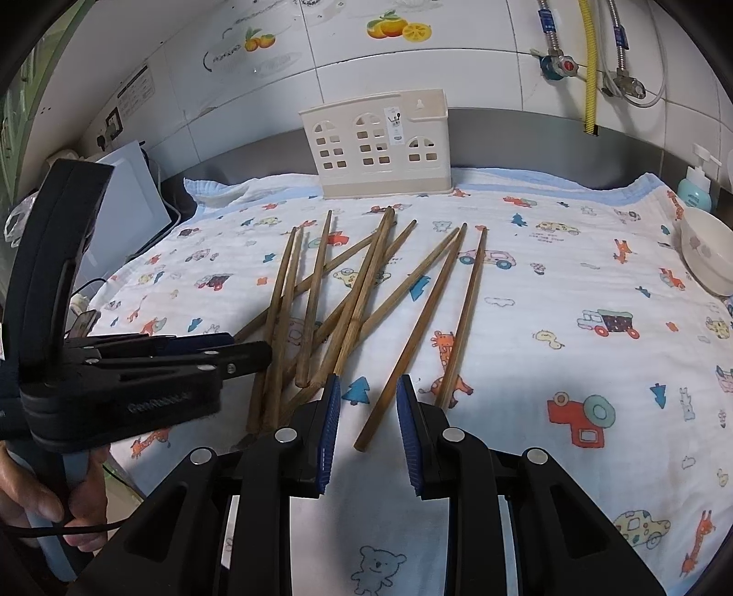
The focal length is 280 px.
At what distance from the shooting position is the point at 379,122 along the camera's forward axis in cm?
29.3

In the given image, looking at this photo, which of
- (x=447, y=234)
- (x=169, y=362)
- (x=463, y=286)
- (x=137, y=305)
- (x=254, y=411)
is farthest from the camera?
(x=137, y=305)

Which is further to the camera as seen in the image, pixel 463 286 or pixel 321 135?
pixel 321 135

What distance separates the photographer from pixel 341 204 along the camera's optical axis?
1.213 feet

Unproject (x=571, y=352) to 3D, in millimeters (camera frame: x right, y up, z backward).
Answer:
(132, -26, -144)

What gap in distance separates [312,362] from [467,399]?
9.9 cm

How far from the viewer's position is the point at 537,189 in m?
0.327

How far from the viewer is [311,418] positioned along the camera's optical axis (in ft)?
0.282

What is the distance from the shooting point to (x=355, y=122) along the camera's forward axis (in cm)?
29.8

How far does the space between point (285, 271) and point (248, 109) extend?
16.05 inches

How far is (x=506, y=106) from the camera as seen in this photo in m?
0.319

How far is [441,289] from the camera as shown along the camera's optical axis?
0.678ft

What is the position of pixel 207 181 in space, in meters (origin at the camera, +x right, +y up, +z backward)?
(-0.328, 0.270, -0.474)

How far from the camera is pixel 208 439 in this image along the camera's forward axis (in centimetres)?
14.7

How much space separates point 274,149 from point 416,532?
55.6cm

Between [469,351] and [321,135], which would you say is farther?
[321,135]

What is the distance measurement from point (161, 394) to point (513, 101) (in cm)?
52.8

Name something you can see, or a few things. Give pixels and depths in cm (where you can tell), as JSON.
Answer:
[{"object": "printed cloth", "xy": [573, 275], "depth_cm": 19.1}, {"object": "cream house-shaped utensil holder", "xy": [380, 147], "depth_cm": 31.9}, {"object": "white bowl", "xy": [706, 262]}, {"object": "white slab", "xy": [133, 202], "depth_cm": 42.8}, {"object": "soap bottle", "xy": [697, 188]}]
